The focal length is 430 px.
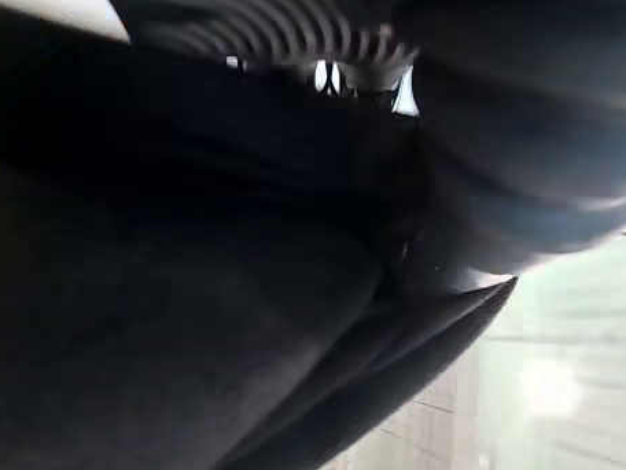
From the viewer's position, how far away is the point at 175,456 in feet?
0.26

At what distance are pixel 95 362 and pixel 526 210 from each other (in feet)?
0.27

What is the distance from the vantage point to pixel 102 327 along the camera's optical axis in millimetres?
80

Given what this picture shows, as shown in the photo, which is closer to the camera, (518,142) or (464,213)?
(518,142)

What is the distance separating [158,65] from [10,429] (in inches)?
3.05

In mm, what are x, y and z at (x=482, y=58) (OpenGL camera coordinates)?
(24, 24, -62)

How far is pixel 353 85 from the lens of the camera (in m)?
0.12

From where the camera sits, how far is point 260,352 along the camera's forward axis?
89 millimetres

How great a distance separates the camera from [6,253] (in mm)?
82

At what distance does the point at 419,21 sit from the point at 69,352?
77mm

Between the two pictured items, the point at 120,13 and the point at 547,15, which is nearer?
the point at 547,15

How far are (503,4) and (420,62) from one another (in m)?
0.02

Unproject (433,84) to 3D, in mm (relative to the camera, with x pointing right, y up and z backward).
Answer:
(20, 24, -72)

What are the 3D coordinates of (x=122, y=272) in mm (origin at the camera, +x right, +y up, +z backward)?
(-36, -8, -87)

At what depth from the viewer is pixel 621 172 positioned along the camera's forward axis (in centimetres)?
6.6

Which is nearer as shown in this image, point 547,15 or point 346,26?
point 547,15

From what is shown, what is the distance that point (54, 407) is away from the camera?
0.07 meters

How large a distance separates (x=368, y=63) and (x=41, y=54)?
0.248 feet

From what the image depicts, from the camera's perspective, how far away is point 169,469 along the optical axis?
0.08 metres

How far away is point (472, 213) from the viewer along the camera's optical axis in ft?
0.28

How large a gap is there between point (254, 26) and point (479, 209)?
5.8 centimetres
